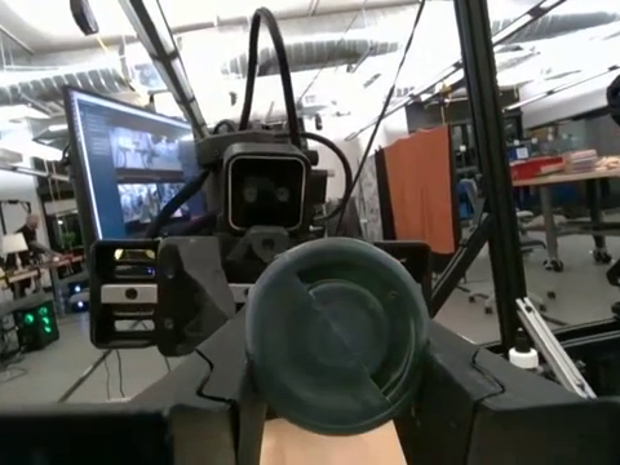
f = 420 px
Input: Need depth of the point at (94, 52) from the camera. I need it in inches.
Output: 155.9 in.
Input: At what distance from the camera does the point at (359, 271) appear (inches)?
Output: 3.3 in.
Input: Please report the distance between the lens and the point at (460, 376). I need it in inches.
Output: 2.6 in.
Input: Find the depth of the point at (18, 207). I need it in inches.
Output: 207.2 in.
Input: Quick one: depth of the point at (96, 115) (inches)?
Output: 44.3 in.
